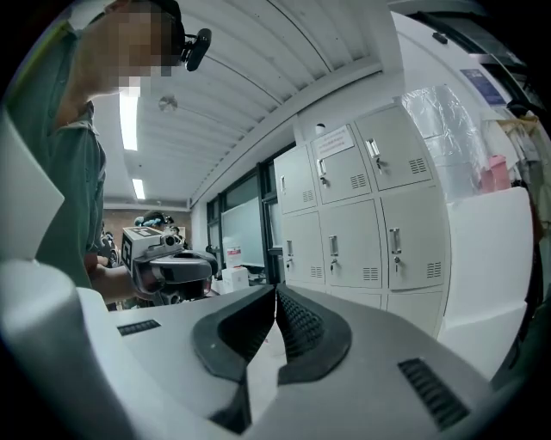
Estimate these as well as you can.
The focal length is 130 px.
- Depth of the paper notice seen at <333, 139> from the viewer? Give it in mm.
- 631mm.
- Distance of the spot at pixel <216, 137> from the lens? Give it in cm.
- 177.0cm.
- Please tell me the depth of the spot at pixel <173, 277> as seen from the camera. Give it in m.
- 0.146m.
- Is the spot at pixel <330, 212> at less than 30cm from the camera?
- Nope.
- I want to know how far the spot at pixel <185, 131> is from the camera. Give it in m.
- 1.469m.
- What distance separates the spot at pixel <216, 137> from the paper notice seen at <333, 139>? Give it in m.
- 1.935m.
